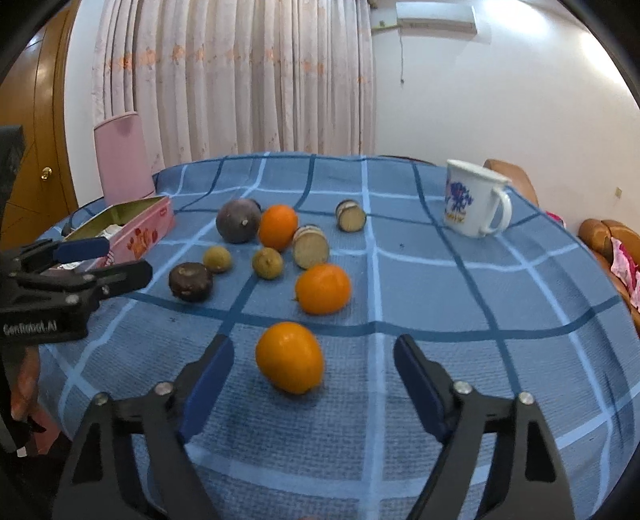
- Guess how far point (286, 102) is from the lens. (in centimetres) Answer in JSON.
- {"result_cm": 133.2}
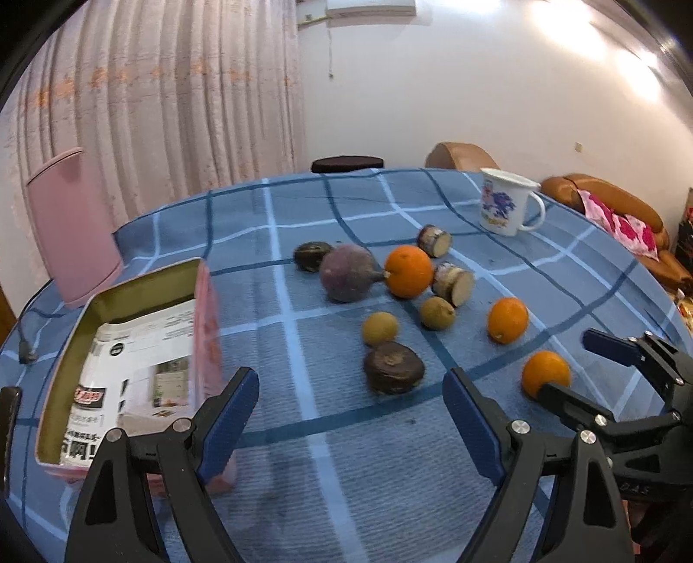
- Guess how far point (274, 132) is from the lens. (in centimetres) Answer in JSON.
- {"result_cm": 181.5}
